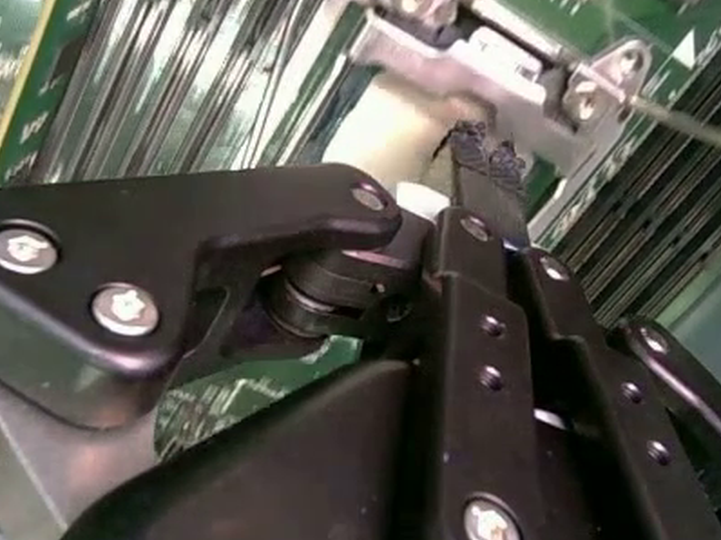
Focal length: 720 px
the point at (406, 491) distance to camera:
6.9 centimeters
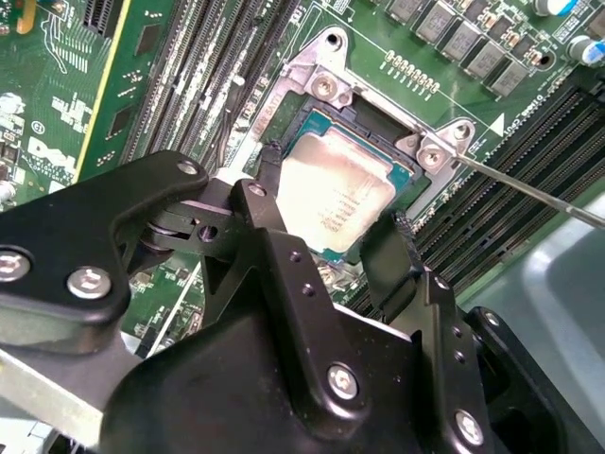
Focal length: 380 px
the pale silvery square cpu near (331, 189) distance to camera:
14.3 centimeters
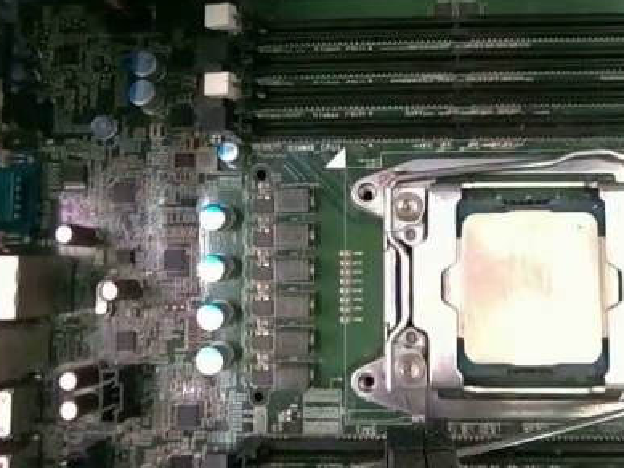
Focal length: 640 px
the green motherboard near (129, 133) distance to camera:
20.3 centimeters
